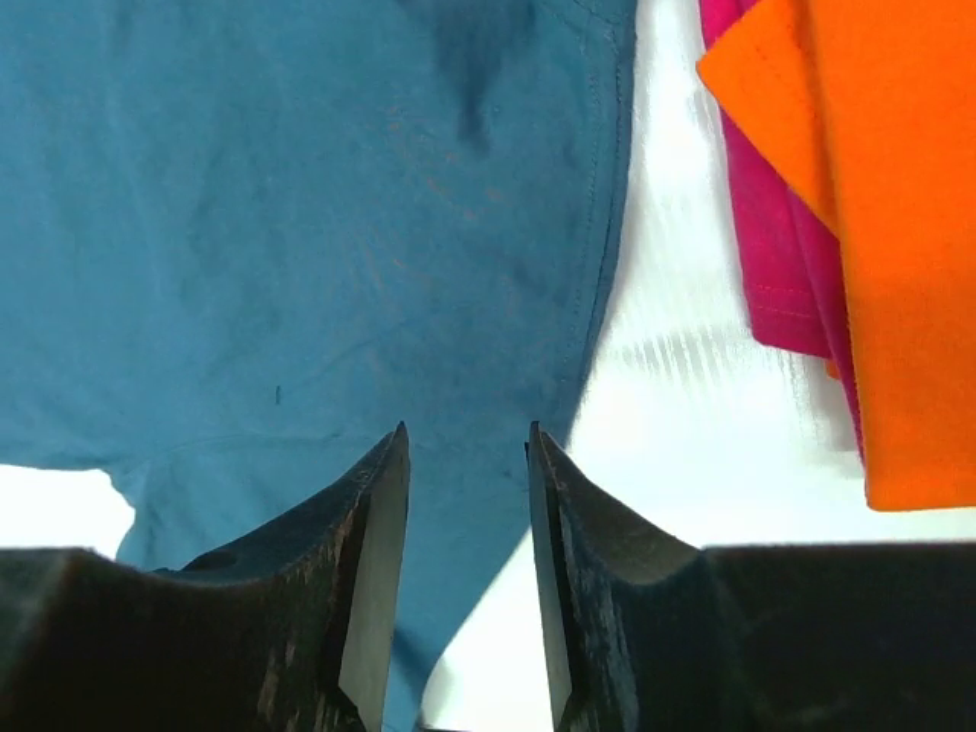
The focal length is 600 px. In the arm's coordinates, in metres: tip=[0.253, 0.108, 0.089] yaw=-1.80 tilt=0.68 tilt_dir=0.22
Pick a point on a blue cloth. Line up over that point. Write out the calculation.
Blue cloth: at (302, 224)
Where the gripper would land: (542, 371)
Gap right in the image ≈ -0.092 m
Gap up in the image ≈ 0.052 m
Image right, in the arm's axes = (cos(yaw), sin(yaw)) = (cos(-1.80), sin(-1.80)) = (-0.227, -0.974)
Image up, in the arm's axes = (-sin(yaw), cos(yaw)) = (0.974, -0.227)
Move = gap right × image right + gap up × image up = -0.092 × (-0.227, -0.974) + 0.052 × (0.974, -0.227) = (0.072, 0.078) m
Goal = tip + move = (0.253, 0.108) + (0.072, 0.078) = (0.325, 0.186) m
Length of the move = √(0.072² + 0.078²) = 0.106 m
Lined up before moving (within 0.02 m)? 0.106 ≥ 0.02, so no
